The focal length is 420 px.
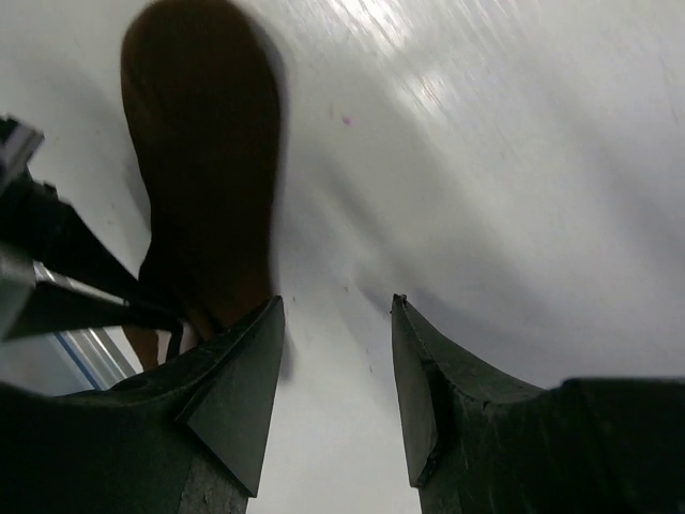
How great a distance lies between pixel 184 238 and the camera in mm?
219

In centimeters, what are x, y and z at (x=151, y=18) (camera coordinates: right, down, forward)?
(-8.4, -9.9, 17.5)

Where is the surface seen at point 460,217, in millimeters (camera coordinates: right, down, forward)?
(36, -12, 137)

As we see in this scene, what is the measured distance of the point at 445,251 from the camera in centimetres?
14.4

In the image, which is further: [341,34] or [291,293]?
[291,293]

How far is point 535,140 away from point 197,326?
190mm

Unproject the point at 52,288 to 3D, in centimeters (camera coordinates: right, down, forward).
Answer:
(-10.9, 1.2, 15.2)

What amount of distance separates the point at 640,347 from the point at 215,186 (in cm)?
17.4

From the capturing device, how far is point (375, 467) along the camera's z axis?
0.212 metres

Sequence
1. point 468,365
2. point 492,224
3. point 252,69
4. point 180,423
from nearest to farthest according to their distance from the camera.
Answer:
point 180,423, point 468,365, point 492,224, point 252,69

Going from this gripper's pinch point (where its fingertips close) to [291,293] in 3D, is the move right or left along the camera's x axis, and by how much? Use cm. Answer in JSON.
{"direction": "left", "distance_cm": 2.2}

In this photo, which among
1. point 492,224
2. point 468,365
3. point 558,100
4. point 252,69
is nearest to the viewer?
point 468,365

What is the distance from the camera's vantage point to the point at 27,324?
14.7 centimetres

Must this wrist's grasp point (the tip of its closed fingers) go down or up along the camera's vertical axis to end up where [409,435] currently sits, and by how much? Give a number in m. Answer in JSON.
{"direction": "down", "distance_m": 0.026}

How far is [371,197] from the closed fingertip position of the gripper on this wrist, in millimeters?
41

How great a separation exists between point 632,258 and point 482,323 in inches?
2.01

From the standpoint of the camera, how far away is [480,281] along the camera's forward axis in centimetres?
14.2

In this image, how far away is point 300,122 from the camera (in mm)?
156

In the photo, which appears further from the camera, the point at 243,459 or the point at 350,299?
the point at 350,299

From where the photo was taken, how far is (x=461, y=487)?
0.063 m

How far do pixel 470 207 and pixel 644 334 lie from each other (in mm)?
62

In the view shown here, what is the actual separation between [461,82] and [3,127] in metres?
0.142

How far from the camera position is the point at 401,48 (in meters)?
0.126

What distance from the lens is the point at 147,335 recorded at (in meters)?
0.245

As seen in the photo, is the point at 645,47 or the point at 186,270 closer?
the point at 645,47

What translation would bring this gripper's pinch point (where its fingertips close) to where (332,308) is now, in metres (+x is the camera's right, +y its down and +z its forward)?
(-0.003, 0.005, 0.035)

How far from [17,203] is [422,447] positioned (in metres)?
0.134
